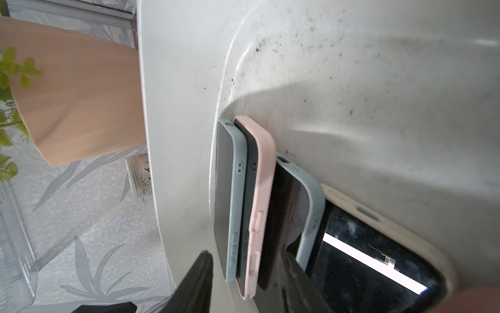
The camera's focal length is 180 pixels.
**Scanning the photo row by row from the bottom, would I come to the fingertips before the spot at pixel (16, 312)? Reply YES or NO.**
NO

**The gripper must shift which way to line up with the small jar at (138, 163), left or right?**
left

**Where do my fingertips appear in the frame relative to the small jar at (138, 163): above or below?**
below

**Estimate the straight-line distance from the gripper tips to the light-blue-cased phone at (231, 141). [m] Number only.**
0.071

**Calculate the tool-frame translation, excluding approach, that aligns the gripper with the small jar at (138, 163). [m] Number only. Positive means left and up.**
[0.211, -0.077]

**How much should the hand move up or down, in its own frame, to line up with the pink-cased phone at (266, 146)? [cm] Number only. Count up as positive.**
4.5

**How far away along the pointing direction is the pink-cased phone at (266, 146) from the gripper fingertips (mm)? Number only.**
39

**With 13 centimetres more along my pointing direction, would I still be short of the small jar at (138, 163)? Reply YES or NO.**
YES

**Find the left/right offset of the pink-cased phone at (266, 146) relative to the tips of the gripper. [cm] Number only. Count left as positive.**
-1.3

